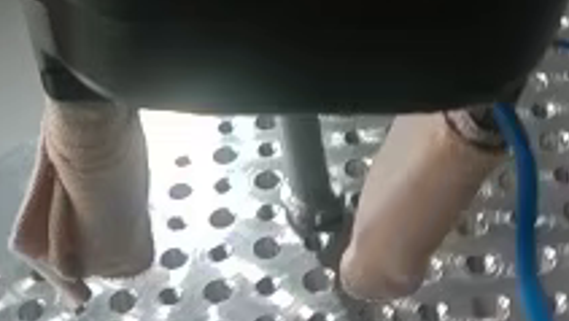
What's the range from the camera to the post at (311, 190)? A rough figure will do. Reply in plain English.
235 mm from the camera.
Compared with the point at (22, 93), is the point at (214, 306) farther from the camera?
no
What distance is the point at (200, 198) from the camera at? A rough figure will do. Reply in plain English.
Its depth is about 259 mm.
